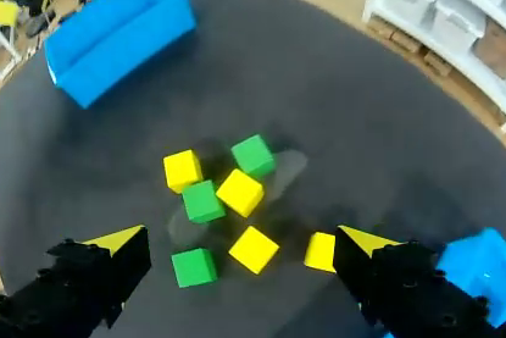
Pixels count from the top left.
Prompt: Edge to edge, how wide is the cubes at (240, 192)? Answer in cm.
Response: approx. 3.6 centimetres

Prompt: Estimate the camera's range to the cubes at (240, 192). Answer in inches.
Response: approx. 8.8 inches

